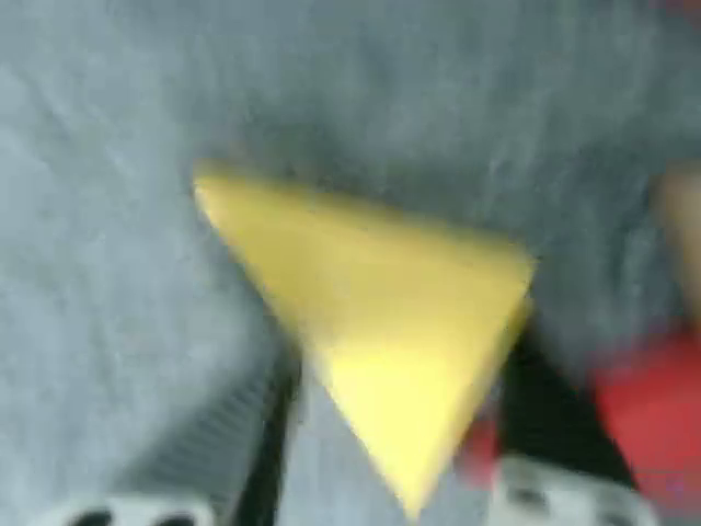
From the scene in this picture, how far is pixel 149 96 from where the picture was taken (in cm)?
8.0

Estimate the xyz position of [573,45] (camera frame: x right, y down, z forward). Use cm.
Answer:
(3.8, -3.4, 8.0)

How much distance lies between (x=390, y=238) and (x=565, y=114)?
0.04m

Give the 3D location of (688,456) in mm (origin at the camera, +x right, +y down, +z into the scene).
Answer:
(93, 53, 132)

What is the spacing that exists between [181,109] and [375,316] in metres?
0.05

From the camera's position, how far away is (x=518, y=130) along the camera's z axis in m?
0.09

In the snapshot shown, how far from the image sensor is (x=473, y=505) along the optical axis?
0.15m

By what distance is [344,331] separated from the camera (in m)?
0.10

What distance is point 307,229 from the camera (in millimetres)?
88

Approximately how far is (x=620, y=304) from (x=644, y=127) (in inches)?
1.58

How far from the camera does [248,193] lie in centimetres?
8.5

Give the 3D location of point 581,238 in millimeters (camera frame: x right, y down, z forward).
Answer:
(48, -4, 100)

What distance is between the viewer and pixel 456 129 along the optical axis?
0.286ft

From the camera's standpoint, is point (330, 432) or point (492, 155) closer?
point (492, 155)

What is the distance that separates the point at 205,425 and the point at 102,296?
0.111ft

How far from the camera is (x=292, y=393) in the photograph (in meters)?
0.11

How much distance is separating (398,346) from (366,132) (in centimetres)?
4.4

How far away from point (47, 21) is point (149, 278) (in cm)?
4.6

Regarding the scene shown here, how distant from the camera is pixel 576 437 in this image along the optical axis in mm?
82

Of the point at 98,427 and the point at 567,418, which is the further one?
the point at 98,427
